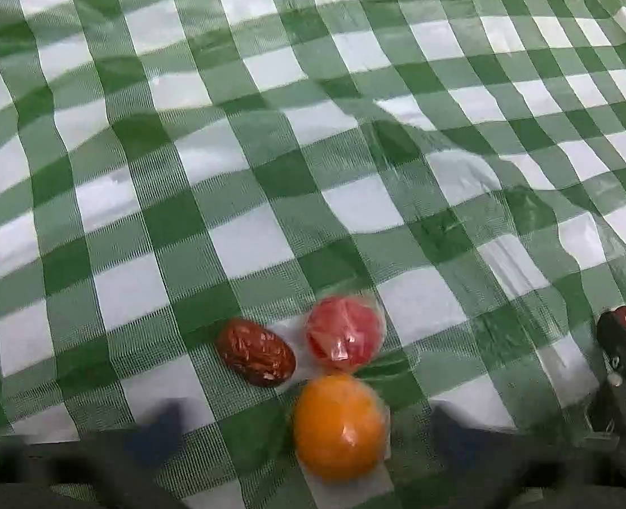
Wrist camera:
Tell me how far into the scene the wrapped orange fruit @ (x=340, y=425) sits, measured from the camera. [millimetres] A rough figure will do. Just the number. 138
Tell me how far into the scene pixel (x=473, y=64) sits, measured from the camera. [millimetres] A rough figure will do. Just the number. 264
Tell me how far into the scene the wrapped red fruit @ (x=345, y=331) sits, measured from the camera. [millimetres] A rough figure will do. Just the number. 162
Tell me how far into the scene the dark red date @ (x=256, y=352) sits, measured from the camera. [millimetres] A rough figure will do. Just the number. 165
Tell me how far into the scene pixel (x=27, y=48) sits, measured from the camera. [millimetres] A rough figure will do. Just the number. 200
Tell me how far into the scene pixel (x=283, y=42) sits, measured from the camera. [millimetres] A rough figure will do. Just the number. 249
